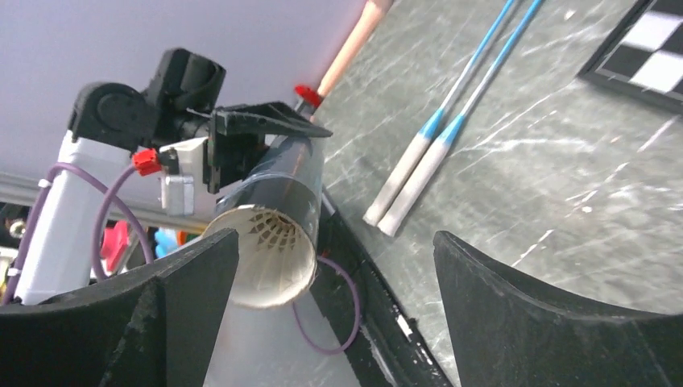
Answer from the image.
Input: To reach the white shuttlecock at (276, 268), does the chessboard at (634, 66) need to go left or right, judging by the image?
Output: Left
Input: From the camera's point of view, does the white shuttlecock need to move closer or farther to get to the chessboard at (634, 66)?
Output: Farther
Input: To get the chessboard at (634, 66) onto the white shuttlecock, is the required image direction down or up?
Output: Down
